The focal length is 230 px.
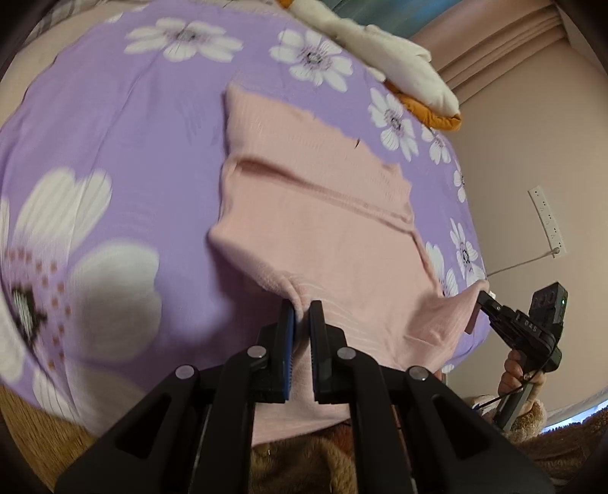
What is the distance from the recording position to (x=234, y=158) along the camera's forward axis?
203mm

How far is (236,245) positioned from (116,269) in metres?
0.095

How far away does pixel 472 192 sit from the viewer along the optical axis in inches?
46.71

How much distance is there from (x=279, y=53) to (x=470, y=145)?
1487mm

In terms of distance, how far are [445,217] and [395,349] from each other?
1.702 feet

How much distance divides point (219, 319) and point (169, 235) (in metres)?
0.074

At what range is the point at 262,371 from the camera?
0.238 feet

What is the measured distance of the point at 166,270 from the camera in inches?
5.74

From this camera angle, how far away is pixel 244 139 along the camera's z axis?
20.6 centimetres

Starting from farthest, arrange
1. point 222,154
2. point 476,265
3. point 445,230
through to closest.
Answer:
point 476,265
point 445,230
point 222,154

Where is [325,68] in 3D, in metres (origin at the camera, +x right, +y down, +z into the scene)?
(0.053, -0.455, 0.461)

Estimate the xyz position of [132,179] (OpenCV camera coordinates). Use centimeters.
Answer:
(-14.3, -5.7, 14.9)

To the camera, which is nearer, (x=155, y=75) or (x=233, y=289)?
(x=233, y=289)

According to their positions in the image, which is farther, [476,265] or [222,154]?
[476,265]

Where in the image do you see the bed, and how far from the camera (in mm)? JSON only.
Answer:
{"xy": [133, 160], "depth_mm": 154}

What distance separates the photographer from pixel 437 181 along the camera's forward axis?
67.2cm

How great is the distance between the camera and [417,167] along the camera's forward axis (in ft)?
1.898

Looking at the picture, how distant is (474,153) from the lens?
118.4 cm
